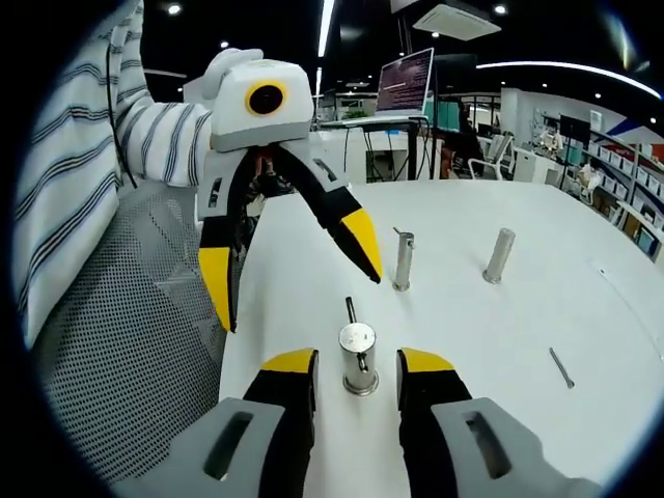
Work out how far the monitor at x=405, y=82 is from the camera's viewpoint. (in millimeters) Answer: It's 541 mm away.
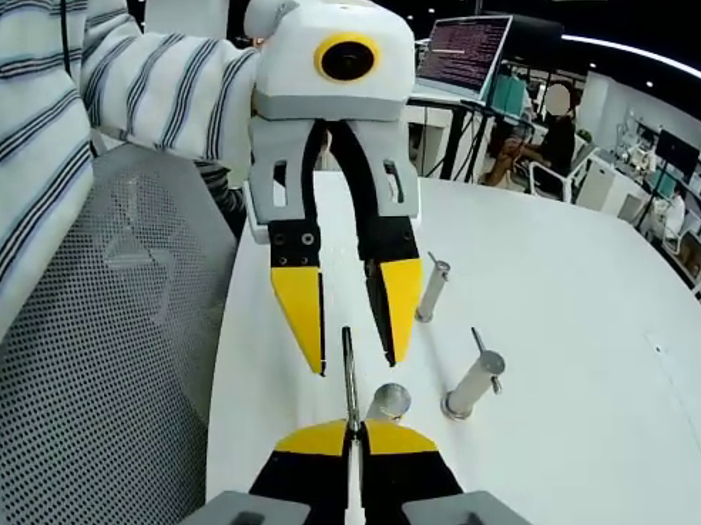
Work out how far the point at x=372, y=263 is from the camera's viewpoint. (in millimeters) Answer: It's 135 mm away.
